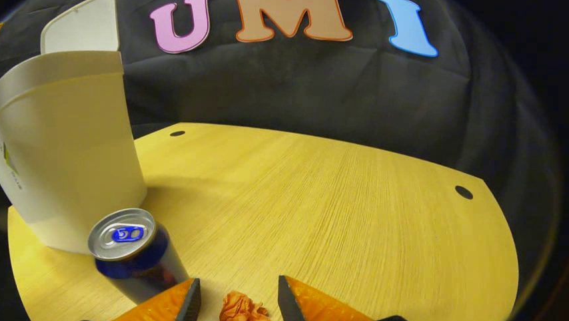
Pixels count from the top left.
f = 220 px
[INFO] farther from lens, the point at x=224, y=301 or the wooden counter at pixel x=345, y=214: the wooden counter at pixel x=345, y=214
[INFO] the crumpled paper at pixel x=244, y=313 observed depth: 134 millimetres
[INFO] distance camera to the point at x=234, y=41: 611 millimetres
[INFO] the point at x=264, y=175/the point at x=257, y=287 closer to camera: the point at x=257, y=287
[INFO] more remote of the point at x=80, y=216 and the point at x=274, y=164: the point at x=274, y=164
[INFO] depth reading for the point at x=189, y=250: 214 millimetres
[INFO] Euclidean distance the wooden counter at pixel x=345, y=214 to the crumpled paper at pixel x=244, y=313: 211 millimetres
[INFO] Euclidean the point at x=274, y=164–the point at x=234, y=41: 501 millimetres
